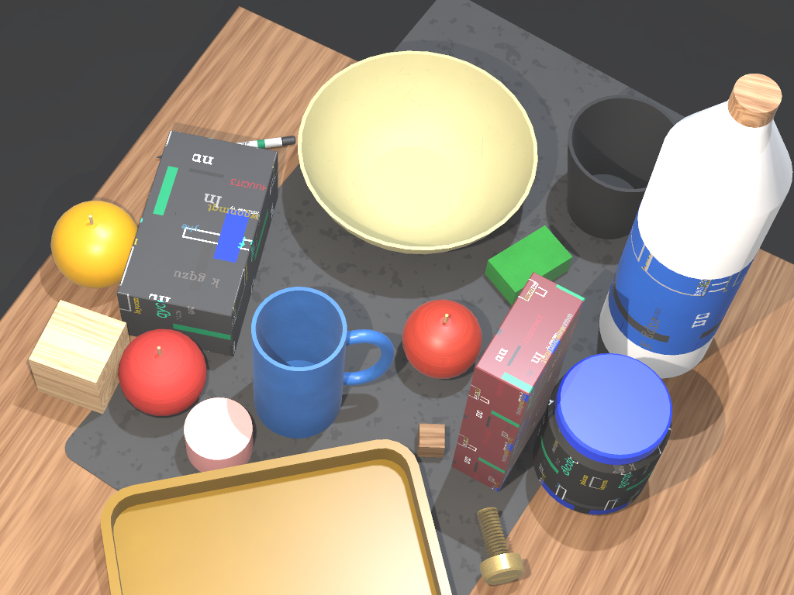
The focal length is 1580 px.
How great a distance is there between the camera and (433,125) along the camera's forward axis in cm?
131.6

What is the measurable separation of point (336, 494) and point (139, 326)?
0.198 metres

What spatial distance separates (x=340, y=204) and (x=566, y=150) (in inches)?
8.00

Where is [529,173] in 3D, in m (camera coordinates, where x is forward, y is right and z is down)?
(1.244, 0.105, -0.098)

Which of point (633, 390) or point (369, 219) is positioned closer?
point (633, 390)

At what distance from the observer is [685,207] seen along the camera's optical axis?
1033 mm

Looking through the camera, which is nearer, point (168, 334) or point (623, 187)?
point (168, 334)

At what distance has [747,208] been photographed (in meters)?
1.022

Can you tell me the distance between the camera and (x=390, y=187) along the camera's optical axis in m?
1.294

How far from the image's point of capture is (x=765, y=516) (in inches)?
46.41

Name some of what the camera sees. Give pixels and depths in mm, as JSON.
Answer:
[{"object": "block", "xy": [80, 356], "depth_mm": 1147}, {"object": "bowl", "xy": [417, 151], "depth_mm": 1312}]

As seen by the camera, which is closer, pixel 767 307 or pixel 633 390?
pixel 633 390

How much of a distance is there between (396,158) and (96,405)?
325mm

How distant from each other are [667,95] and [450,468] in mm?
1084

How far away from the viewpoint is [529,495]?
1.174m

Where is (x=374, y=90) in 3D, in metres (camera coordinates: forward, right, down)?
(1.301, -0.019, -0.170)

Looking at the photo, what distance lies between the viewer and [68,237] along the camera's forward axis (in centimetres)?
119.0

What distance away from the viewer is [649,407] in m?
1.099
